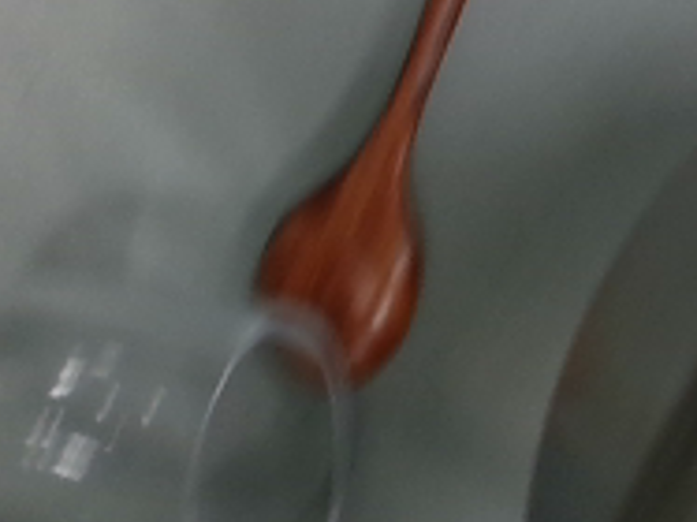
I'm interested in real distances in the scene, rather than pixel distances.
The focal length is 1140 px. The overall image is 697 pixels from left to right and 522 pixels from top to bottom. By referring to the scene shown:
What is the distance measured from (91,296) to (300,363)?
0.219ft

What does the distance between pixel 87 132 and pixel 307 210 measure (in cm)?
7.1

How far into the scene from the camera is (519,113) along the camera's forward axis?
27.9 centimetres

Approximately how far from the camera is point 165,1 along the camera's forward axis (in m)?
0.305

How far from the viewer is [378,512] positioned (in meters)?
0.310

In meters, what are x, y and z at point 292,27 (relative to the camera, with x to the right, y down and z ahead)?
(-0.014, -0.060, 0.296)

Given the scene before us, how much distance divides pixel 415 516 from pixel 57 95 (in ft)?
0.491

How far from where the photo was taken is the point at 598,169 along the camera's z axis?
0.276 m

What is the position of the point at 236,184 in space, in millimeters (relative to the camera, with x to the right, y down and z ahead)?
(-30, -20, 307)

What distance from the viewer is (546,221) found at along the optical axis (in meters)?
0.282

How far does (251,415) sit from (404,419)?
1.65 inches

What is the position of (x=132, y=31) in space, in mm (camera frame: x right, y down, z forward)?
(-57, -60, 309)

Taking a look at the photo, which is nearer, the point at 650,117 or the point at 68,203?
the point at 650,117

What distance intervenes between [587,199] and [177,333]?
117 mm

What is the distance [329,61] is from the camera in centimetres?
29.4

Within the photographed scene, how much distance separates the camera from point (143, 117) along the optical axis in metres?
0.312

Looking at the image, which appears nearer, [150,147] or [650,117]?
[650,117]

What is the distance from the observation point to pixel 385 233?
0.929ft

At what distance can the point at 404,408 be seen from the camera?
0.992 ft
